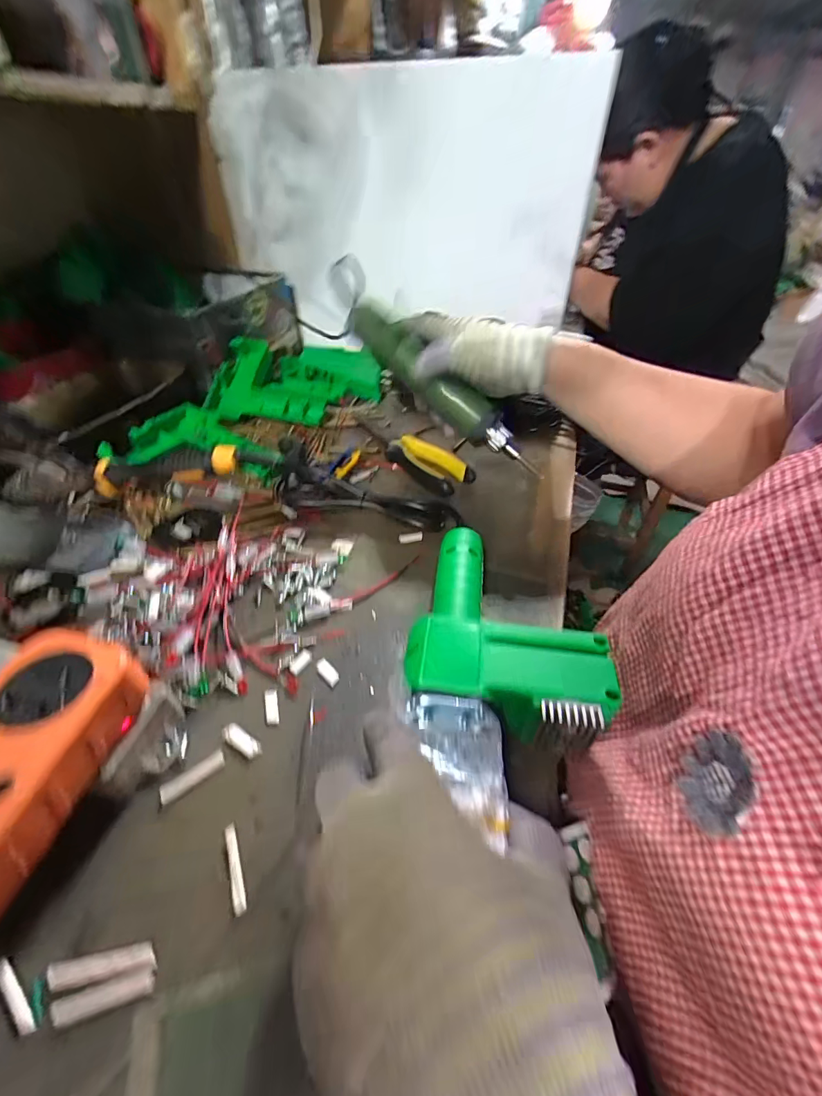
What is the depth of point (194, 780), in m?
0.235
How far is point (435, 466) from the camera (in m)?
0.460
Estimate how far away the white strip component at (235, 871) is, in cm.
20.7
